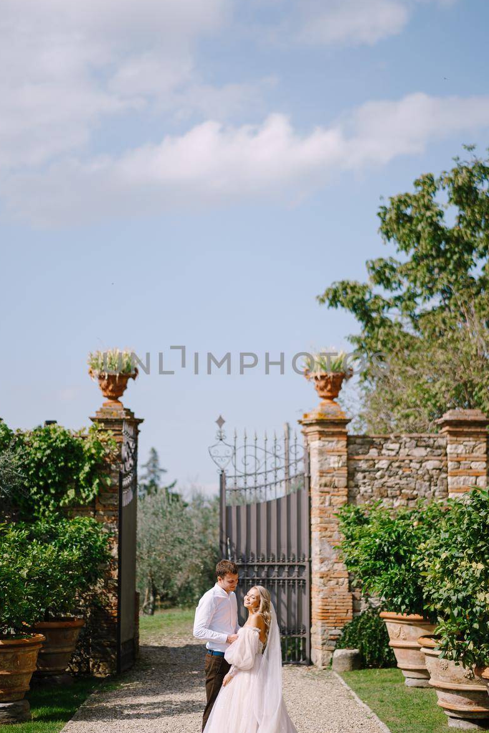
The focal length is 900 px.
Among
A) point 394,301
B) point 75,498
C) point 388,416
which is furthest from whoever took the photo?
point 394,301

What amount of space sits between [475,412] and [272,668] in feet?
21.1

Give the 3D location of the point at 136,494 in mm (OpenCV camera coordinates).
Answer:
(-1472, 1739, 12207)

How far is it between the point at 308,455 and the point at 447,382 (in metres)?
3.89

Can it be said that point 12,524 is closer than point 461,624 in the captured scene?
No

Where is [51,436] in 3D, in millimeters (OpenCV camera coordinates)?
(-2406, 873, 11192)

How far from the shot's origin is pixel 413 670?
967 cm

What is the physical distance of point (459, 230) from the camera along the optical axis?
63.7ft

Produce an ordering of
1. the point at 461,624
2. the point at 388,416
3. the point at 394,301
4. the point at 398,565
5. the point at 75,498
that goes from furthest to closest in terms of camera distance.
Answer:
the point at 394,301, the point at 388,416, the point at 75,498, the point at 398,565, the point at 461,624

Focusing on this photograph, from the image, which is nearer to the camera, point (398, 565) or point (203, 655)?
point (398, 565)

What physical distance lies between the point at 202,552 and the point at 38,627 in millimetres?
9753

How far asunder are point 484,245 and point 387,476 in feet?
29.7

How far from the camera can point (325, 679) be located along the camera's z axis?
10.5 meters

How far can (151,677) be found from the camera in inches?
425

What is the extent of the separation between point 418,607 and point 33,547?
394 centimetres

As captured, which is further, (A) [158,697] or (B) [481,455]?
(B) [481,455]

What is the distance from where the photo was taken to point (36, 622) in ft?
31.8

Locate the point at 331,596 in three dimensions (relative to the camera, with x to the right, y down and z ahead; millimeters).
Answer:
(1116, 2946, 11514)

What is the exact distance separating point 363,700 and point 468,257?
40.7 ft

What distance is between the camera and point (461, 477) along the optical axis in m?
11.8

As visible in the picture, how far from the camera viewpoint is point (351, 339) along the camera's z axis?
1990 cm

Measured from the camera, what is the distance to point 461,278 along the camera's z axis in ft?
62.8

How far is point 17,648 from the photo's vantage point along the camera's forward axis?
8.00 m
